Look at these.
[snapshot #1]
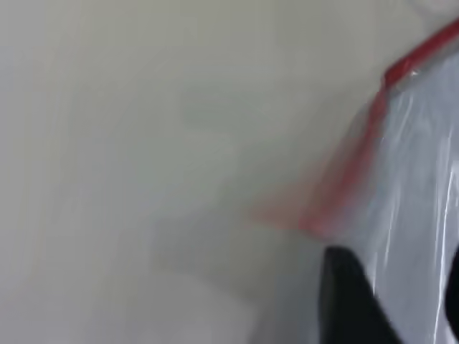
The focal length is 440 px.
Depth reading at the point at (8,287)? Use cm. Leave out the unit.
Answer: 22.3
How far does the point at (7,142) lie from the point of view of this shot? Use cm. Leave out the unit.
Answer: 24.9
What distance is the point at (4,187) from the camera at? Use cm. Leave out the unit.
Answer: 24.1
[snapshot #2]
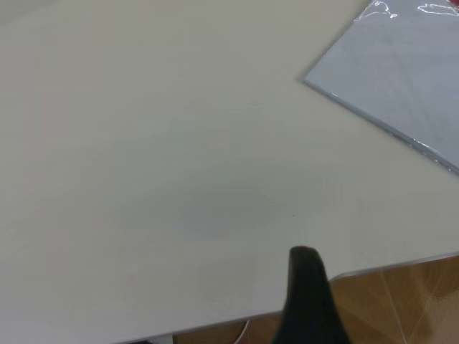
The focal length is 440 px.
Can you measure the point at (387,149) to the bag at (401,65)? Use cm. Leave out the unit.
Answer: 12.4
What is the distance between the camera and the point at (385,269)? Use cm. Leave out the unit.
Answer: 47.0
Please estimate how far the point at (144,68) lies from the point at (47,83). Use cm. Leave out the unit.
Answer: 12.8
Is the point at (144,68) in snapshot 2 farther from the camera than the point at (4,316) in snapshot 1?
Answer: Yes.
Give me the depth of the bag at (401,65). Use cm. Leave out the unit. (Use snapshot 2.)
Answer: 57.3
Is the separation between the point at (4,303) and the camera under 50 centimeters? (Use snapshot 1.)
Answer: Yes.
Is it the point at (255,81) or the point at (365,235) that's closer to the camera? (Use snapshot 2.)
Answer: point at (365,235)
